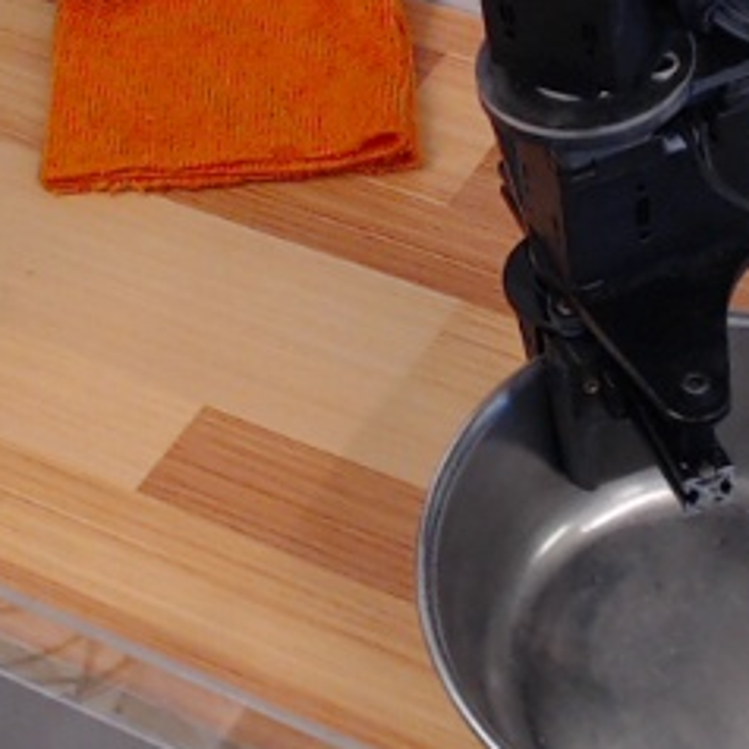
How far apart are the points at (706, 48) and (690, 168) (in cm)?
2.2
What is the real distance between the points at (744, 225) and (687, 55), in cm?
3.9
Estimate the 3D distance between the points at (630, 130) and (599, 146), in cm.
0.6
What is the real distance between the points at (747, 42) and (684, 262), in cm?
4.5
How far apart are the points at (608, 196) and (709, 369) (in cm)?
3.6
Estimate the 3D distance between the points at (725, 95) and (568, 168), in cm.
3.1
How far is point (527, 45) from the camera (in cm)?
33.2
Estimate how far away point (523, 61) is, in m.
0.335
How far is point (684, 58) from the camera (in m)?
0.339
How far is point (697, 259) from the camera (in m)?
0.365
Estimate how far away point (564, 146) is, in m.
0.332
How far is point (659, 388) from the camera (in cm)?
34.6
